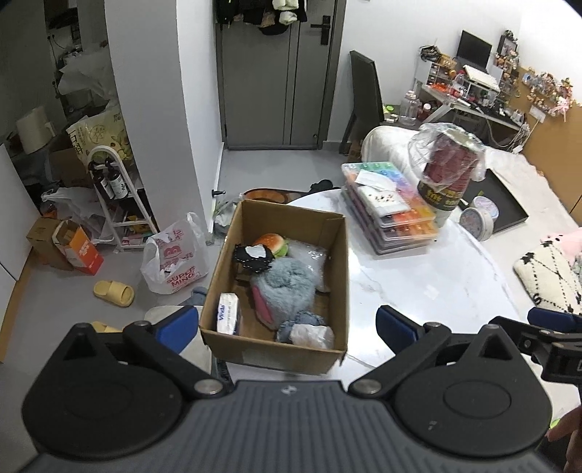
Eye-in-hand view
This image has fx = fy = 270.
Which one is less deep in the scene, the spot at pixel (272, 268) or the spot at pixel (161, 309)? spot at pixel (272, 268)
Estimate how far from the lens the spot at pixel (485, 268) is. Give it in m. 0.461
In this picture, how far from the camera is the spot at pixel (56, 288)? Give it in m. 1.079
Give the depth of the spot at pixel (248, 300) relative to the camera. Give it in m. 0.386
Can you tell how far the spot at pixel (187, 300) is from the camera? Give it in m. 1.138
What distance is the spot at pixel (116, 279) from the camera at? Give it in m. 1.164
